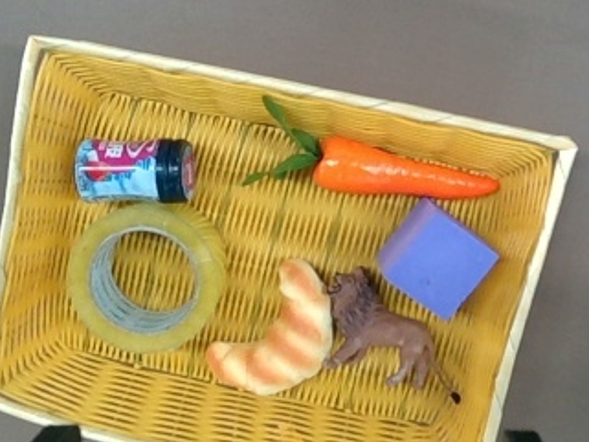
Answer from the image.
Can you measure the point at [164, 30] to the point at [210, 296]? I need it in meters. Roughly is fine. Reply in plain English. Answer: As the crow flies, the point at [164, 30] to the point at [210, 296] is 0.21 meters.
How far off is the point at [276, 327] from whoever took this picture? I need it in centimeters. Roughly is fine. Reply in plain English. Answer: The point at [276, 327] sits 56 centimeters from the camera.
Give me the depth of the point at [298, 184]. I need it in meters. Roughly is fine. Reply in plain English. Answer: From the lens, the point at [298, 184] is about 0.56 meters away.
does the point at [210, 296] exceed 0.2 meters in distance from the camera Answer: Yes.
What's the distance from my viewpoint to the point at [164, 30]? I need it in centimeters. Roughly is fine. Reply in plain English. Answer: The depth of the point at [164, 30] is 55 centimeters.
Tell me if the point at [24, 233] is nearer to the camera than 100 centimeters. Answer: Yes.
